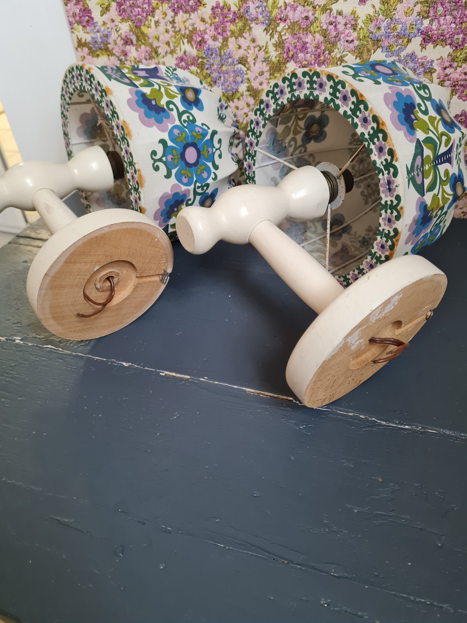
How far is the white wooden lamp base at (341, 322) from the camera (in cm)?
38.4
